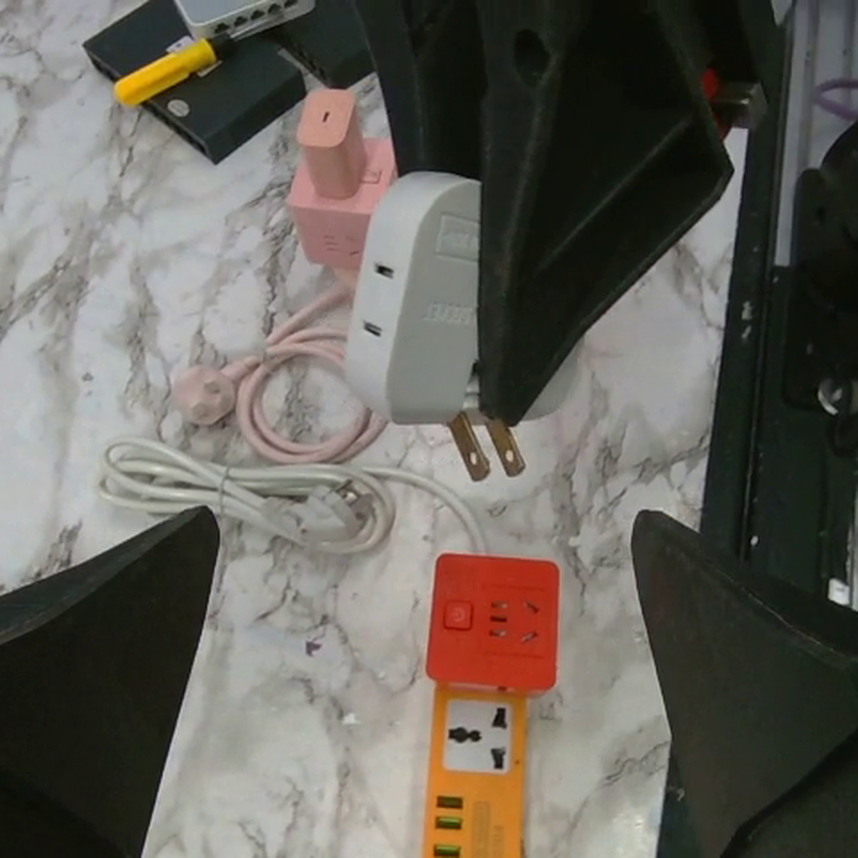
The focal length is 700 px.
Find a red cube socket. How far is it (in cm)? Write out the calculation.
Position in the image: (494, 630)
Edge pixels: (489, 687), (501, 558)
Apparent span = sqrt((501 - 489)**2 + (687 - 558)**2) = 130 px
True span ~ 5.9 cm
Depth = focal length * true span / apparent span = 700 * 5.9 / 130 = 31.8 cm
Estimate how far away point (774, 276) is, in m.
0.49
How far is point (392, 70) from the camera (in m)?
0.15
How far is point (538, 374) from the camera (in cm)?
16.9
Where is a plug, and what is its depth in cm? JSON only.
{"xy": [347, 170], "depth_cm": 40.3}
